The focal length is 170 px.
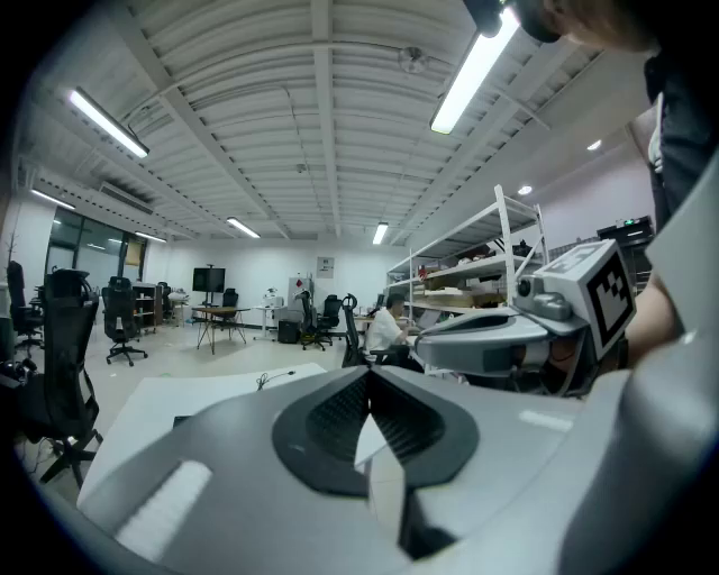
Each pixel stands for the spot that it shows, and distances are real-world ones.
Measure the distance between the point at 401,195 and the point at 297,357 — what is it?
3.354m

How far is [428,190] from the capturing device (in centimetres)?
247.8

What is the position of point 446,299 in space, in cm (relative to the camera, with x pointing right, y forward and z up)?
(92.4, 175.1, -17.0)

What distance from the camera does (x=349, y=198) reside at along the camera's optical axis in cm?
295.5

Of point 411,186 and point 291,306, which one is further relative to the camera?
point 291,306

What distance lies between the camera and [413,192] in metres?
2.665

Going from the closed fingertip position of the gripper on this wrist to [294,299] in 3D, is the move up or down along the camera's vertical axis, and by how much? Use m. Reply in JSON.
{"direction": "down", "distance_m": 0.252}

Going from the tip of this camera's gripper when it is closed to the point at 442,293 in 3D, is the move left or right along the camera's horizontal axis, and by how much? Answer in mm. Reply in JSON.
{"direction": "right", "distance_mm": 854}

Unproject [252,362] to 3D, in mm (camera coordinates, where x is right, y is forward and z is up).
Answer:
(-1685, 2205, -1203)

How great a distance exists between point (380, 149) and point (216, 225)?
436.7cm

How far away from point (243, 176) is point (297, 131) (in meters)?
1.314

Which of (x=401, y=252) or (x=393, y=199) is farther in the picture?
(x=401, y=252)

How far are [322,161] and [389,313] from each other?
2157mm

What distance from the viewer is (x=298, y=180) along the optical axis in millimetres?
2386

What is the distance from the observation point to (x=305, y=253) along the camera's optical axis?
4.547 meters

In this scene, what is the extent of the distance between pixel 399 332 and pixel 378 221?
3.091 m

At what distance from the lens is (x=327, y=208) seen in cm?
331.4

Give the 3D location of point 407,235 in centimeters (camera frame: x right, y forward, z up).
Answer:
(125.4, 456.8, 136.1)

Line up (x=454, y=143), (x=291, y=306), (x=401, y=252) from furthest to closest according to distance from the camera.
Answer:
1. (x=401, y=252)
2. (x=291, y=306)
3. (x=454, y=143)

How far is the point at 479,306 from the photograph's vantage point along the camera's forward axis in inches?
54.57

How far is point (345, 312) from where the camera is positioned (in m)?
1.639

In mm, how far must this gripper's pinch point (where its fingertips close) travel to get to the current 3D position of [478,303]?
1680

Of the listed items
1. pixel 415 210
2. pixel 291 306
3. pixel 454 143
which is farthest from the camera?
pixel 291 306

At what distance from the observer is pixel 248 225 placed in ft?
12.887

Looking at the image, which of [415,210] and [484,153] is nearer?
[484,153]

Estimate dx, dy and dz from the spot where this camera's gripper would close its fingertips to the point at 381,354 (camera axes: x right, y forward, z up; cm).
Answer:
(16.0, 131.6, -56.8)

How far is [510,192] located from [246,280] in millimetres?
5932
